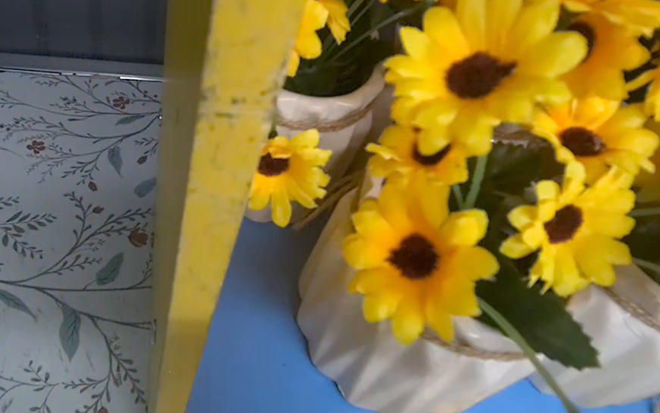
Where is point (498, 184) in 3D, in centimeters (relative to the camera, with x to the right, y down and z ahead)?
(4.9, -0.7, 17.7)

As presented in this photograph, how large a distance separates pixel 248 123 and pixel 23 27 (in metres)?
0.507

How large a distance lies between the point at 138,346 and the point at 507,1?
318 mm

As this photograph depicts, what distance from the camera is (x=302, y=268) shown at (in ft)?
0.826

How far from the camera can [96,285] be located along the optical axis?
362 millimetres

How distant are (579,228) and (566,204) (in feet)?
0.034

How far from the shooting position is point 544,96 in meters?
0.115

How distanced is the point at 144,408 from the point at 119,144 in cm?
22.1

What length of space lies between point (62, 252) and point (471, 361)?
1.006 ft

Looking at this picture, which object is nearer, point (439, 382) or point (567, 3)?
point (567, 3)

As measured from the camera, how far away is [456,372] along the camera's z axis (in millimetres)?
196

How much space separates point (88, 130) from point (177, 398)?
0.327 m

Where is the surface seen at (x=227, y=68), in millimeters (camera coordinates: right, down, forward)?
(-15, -18, 71)

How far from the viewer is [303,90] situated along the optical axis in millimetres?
219

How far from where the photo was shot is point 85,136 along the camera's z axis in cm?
42.9

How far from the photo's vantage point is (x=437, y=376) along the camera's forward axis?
19.7cm

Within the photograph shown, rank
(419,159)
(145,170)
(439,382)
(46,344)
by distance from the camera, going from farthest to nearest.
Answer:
(145,170)
(46,344)
(439,382)
(419,159)

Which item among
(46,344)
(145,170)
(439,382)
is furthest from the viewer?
(145,170)

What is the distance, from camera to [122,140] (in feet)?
1.442

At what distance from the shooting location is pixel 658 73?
0.165 m

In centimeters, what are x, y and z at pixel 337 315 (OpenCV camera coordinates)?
(0.0, 4.0, 21.0)

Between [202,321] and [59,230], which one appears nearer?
[202,321]

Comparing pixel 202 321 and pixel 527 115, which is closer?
pixel 527 115
